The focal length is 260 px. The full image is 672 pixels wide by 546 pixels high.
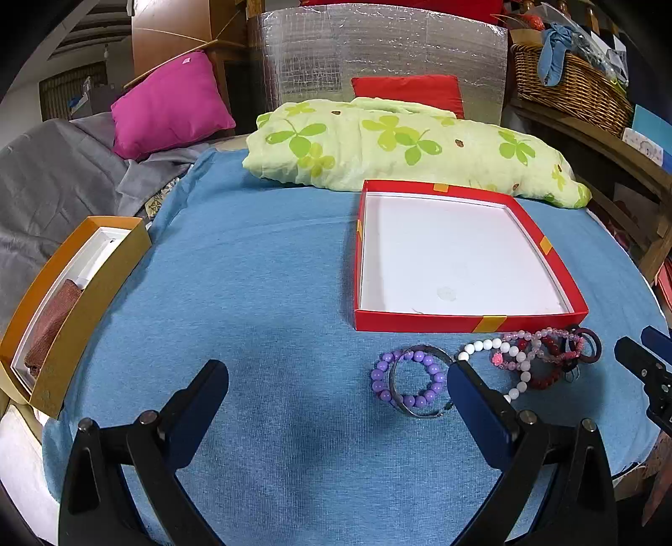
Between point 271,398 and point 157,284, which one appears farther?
point 157,284

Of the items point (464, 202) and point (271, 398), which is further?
point (464, 202)

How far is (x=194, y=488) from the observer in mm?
134

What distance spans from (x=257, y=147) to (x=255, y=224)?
0.553 ft

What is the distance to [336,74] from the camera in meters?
0.742

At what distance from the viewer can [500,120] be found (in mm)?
727

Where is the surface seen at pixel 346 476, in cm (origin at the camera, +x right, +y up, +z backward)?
(0.7, -13.3, -14.7)

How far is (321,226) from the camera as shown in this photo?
0.355 m

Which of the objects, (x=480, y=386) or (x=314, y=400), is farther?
(x=314, y=400)

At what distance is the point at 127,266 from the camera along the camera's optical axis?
0.320m

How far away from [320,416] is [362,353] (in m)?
0.065

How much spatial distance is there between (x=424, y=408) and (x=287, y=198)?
1.281 feet

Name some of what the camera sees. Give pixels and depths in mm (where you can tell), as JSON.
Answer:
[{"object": "orange box", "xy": [69, 294]}, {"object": "purple bead bracelet", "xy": [405, 378]}, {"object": "shallow red box", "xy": [466, 324], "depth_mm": 205}, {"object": "green clover-print pillow", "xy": [403, 147], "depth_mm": 407}, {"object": "white bead bracelet", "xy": [510, 361]}]

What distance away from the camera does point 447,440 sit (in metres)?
0.157

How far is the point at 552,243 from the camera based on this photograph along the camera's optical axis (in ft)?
1.008

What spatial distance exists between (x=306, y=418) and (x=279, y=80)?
1.114 m

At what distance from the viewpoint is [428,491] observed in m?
0.133

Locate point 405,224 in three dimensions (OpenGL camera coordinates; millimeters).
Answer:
(94, 87, -336)
